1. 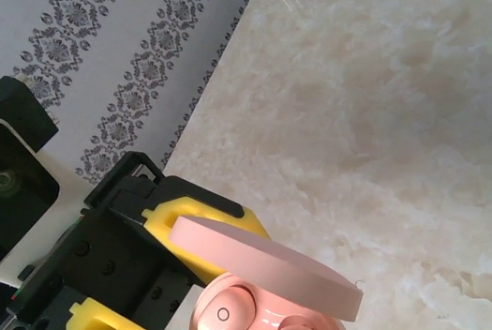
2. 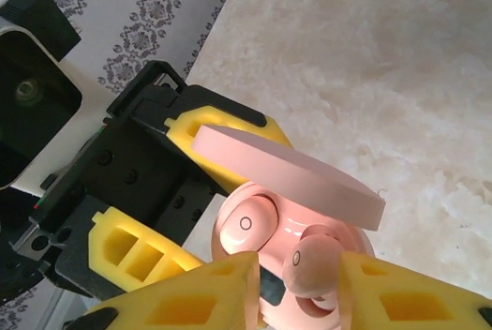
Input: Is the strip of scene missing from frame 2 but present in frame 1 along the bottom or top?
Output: top
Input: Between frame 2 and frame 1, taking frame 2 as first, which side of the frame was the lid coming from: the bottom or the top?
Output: the top
